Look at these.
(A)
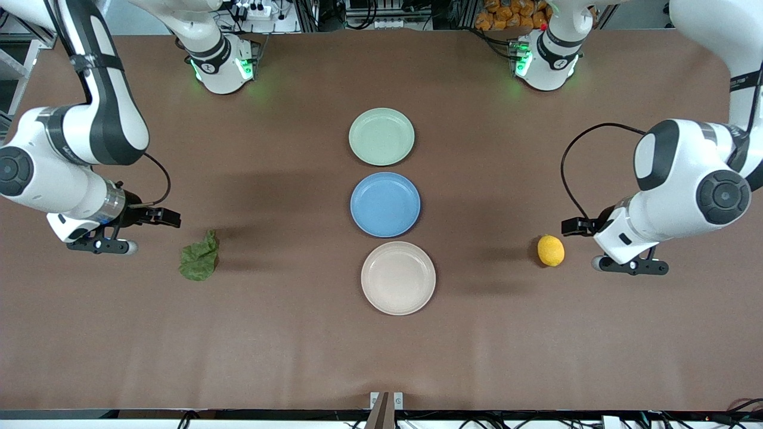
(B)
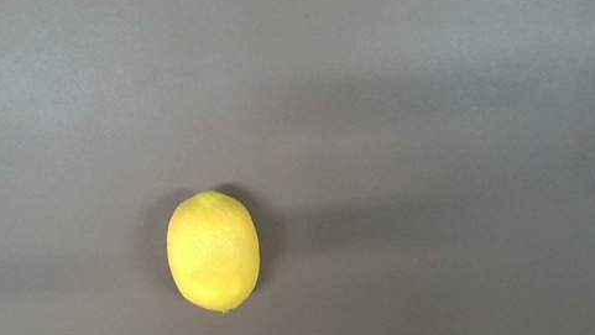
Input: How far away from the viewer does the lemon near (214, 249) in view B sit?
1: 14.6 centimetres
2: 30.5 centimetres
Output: 2
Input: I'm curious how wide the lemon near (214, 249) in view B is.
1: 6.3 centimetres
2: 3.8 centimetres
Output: 1
